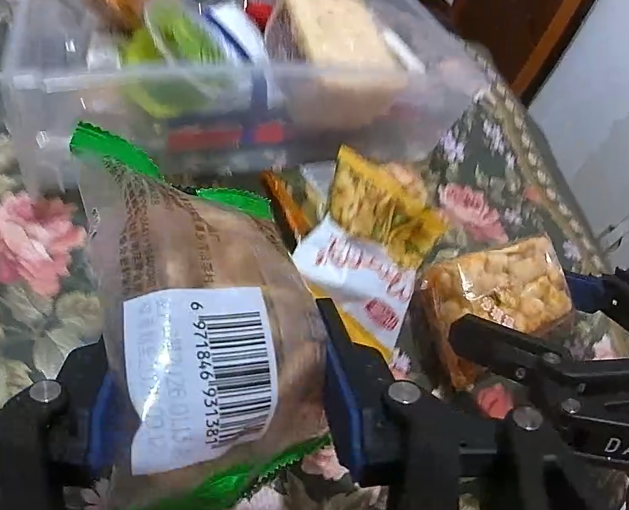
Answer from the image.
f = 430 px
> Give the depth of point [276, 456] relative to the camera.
9.7 centimeters
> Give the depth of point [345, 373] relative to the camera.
9.0 centimeters
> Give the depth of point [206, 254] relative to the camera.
9.1 centimeters
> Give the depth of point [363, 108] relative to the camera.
21.0 centimeters
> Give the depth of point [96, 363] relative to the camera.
8.3 centimeters
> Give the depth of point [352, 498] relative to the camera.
14.9 centimeters
